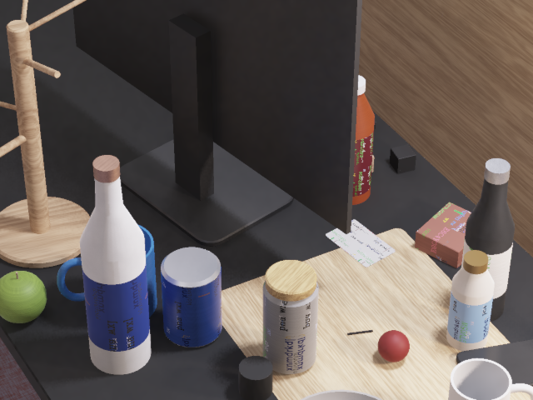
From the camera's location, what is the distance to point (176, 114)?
84.00 inches

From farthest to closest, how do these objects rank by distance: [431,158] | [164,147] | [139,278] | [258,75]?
[431,158], [164,147], [258,75], [139,278]

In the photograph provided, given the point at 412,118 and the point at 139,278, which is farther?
the point at 412,118

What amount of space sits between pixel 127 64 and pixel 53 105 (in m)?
0.197

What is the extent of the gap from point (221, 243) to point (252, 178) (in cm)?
13.9

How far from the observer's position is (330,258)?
6.912 ft

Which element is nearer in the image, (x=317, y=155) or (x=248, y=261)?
(x=317, y=155)

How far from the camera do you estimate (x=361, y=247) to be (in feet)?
6.965

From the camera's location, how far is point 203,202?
7.160 feet

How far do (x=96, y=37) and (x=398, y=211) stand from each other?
0.504m

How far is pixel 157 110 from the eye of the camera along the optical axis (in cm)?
236.9

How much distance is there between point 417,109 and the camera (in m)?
2.526

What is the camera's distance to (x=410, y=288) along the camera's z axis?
2.061 m

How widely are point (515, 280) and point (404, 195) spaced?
0.223 m

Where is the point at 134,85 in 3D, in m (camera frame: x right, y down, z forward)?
(-0.189, -0.164, 2.242)

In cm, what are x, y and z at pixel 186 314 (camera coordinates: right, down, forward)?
(-9.9, 14.1, 193.4)

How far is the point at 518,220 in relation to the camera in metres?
2.369
